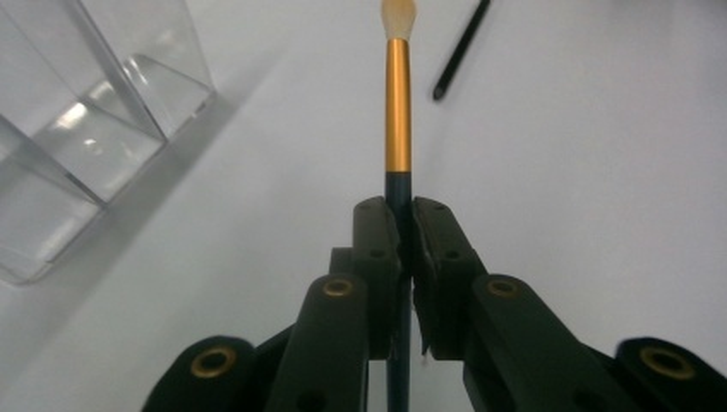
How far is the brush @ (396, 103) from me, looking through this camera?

0.086 m.

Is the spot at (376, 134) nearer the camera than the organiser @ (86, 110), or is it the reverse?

Looks like the organiser @ (86, 110).

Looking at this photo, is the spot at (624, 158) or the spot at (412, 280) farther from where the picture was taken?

I'd go with the spot at (624, 158).

